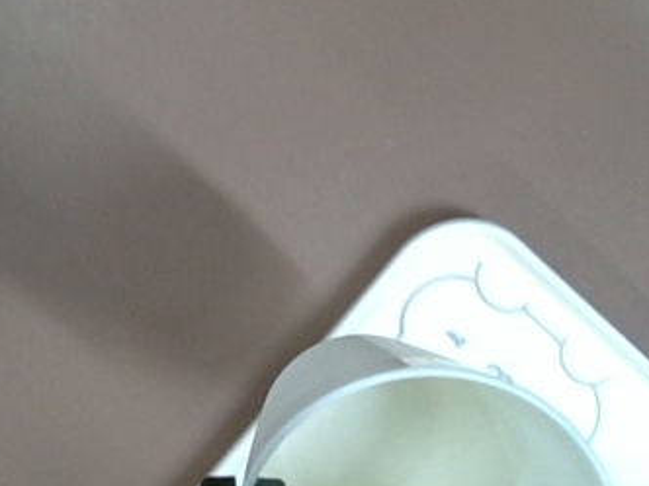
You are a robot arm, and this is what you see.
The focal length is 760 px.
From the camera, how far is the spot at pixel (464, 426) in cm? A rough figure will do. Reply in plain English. The camera sees the spot at pixel (464, 426) at a depth of 21 cm.
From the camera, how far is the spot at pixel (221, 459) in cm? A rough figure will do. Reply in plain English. The camera sees the spot at pixel (221, 459) at a depth of 29 cm.
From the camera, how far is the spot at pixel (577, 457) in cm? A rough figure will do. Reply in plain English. The camera sees the spot at pixel (577, 457) at a depth of 16 cm.
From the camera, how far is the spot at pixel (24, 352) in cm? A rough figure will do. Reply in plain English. The camera sees the spot at pixel (24, 352) at a depth of 28 cm.
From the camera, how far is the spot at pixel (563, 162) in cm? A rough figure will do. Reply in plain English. The camera sees the spot at pixel (563, 162) at a depth of 31 cm.
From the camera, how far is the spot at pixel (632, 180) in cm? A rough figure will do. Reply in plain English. The camera sees the spot at pixel (632, 180) at a depth of 32 cm.
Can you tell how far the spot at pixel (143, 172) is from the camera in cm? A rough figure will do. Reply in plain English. From where the picture was taken, the spot at pixel (143, 172) is about 28 cm away.
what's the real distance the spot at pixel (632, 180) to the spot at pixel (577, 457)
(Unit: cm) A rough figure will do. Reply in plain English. A straight line from the spot at pixel (632, 180) to the spot at pixel (577, 457) would be 19 cm long.
